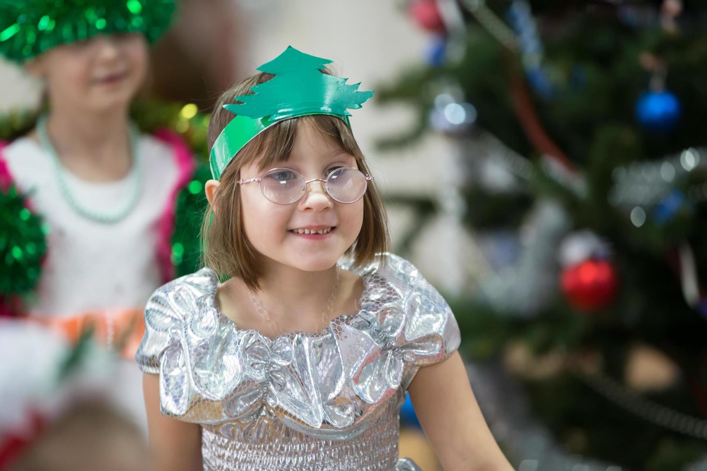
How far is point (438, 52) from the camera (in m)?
3.006
